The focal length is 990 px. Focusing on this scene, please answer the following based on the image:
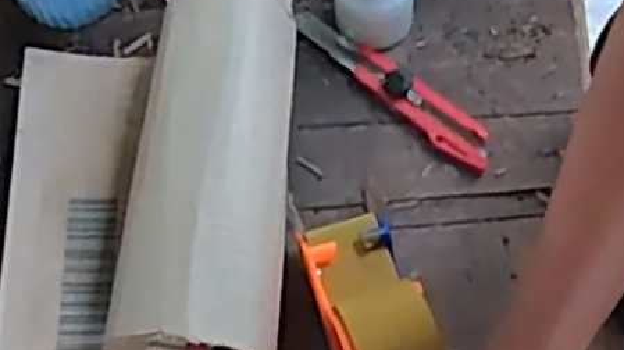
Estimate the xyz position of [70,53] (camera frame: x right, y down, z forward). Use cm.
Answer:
(-18.0, -9.1, 76.6)

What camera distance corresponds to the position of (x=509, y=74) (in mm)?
755

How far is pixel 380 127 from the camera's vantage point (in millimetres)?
737

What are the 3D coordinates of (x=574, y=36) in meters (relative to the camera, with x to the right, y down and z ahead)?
(0.206, -0.109, 0.765)

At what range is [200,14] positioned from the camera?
0.67 m

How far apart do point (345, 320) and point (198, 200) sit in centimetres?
11.6

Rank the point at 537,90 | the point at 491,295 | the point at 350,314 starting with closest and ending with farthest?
the point at 350,314 < the point at 491,295 < the point at 537,90

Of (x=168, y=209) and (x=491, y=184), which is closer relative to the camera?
(x=168, y=209)

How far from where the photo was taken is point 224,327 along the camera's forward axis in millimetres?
589

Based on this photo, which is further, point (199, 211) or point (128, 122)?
point (128, 122)

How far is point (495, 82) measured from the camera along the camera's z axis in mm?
754

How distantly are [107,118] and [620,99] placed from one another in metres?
0.41

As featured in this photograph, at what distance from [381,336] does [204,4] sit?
0.25 meters

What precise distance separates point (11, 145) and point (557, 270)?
0.43m

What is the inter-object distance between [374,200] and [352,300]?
0.392ft

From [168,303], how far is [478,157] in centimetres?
25.7

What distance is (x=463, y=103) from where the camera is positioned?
2.459ft

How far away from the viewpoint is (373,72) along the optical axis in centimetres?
74.8

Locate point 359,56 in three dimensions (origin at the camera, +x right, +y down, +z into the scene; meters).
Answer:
(0.036, -0.090, 0.754)

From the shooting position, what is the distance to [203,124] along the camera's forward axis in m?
0.63

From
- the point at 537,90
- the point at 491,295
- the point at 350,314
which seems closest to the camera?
the point at 350,314

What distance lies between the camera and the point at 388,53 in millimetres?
766

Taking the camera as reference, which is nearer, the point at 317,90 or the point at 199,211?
the point at 199,211
